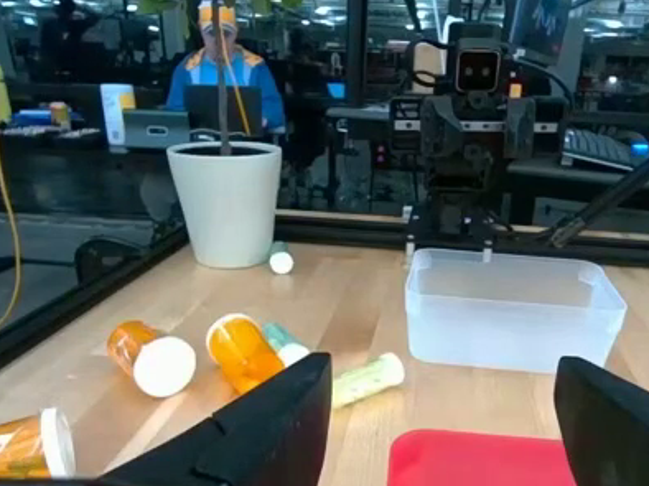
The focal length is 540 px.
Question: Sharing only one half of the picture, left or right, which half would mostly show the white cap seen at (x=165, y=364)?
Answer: Left

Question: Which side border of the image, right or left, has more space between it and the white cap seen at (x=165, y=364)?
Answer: Right

